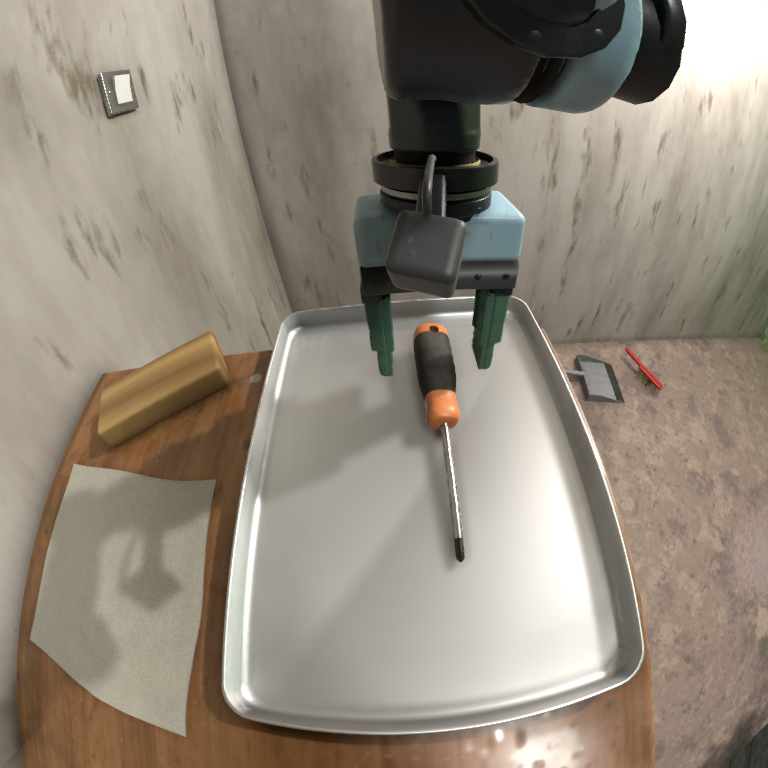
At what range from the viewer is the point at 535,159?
859mm

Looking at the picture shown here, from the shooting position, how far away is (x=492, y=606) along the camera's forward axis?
17.1cm

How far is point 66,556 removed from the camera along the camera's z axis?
191 millimetres

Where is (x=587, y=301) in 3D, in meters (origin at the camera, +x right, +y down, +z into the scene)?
(0.935, -0.379, 1.311)

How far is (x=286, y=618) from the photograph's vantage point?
17.5 cm

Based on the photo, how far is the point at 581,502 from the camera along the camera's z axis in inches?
8.16

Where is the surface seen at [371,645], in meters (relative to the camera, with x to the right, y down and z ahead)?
(-0.008, 0.161, 0.162)

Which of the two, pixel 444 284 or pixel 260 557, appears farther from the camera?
pixel 260 557

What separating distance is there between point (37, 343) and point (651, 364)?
2.15 meters

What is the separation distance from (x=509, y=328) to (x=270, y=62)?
1.02 m

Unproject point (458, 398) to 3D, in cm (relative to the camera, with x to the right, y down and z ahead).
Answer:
(6.3, 1.2, 28.0)

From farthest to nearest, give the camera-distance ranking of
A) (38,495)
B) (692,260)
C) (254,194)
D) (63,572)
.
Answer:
(692,260) > (254,194) > (38,495) > (63,572)

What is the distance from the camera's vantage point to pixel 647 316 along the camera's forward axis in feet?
4.46

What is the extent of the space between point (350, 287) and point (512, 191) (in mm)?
706

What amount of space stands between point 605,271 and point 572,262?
0.633 ft

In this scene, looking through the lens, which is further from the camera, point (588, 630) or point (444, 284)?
point (588, 630)

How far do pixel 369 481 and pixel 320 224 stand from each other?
1.05 meters

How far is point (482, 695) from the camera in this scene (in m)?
0.13

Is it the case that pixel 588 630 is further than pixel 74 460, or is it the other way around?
pixel 74 460

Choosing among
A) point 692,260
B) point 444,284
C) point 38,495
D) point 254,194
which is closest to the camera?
point 444,284

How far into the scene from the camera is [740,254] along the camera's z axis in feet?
3.19

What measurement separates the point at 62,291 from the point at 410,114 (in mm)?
457

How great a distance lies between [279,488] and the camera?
0.24 meters
